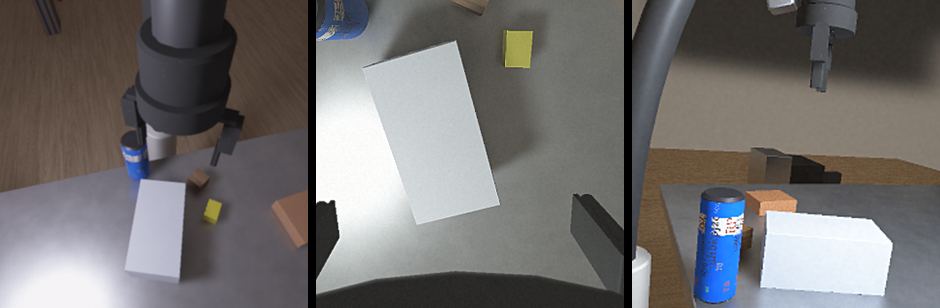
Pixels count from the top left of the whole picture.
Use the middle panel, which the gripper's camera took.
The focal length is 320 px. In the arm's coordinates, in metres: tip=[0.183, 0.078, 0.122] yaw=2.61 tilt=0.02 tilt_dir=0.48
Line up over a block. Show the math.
Block: at (517, 48)
Where the gripper would land: (453, 104)
Error right in the image ≈ 0.069 m
Error up in the image ≈ 0.049 m
Image right, in the arm's axes = (cos(yaw), sin(yaw)) = (cos(2.61), sin(2.61)) = (-0.862, 0.507)
Image up, in the arm's axes = (-sin(yaw), cos(yaw)) = (-0.507, -0.862)
Move = error right × image right + error up × image up = 0.069 × (-0.862, 0.507) + 0.049 × (-0.507, -0.862) = (-0.084, -0.007) m
Target = tip + move = (0.183, 0.078) + (-0.084, -0.007) = (0.099, 0.071) m
Length of the move = √((-0.084)² + (-0.007)²) = 0.084 m
Lined up before moving (within 0.02 m)? 0.084 ≥ 0.02, so no
